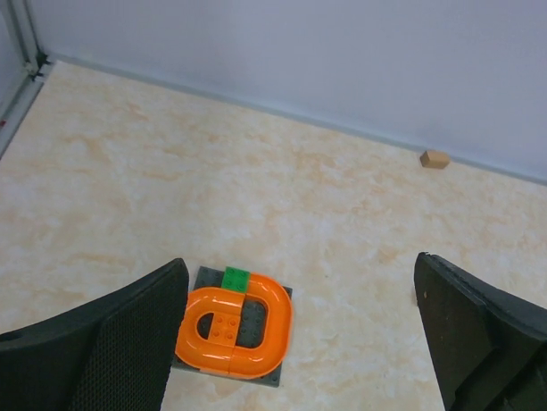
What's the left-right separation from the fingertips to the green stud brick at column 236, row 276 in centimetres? left 9.1 centimeters
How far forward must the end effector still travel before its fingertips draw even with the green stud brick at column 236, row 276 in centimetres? approximately 17.5 centimeters
